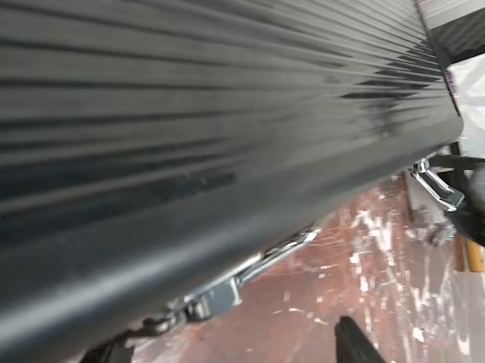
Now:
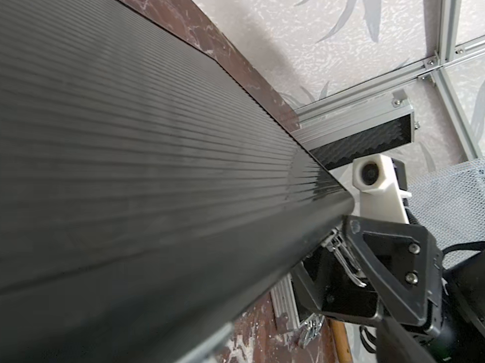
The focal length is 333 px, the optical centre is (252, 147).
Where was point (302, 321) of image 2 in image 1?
[442, 218]
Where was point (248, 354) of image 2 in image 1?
[386, 237]
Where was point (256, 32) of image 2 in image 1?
out of view
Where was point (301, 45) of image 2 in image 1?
out of view
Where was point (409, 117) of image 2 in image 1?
out of view
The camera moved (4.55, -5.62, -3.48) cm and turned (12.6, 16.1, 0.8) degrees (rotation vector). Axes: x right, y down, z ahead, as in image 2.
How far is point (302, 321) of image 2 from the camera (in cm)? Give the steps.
In image 1: (442, 218)
Lens distortion: small, but non-square pixels can throw off triangulation
Depth by eye ≈ 44.0 cm
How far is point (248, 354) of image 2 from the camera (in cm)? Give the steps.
In image 1: (386, 237)
Lens distortion: small, but non-square pixels can throw off triangulation
Depth by eye ≈ 36.6 cm
